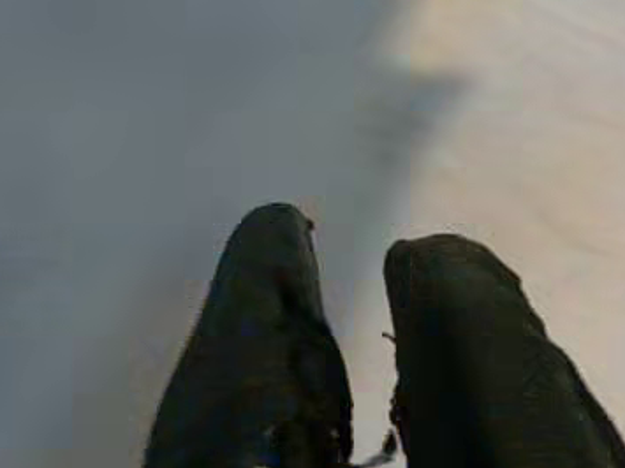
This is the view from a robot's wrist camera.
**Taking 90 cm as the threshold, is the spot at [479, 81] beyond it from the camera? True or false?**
false

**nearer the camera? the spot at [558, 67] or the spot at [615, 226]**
the spot at [615, 226]

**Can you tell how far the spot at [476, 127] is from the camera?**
37.2 cm

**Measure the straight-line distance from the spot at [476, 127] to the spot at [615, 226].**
8.7 cm

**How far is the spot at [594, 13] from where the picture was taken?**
45.4 cm

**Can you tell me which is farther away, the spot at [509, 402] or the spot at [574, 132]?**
the spot at [574, 132]

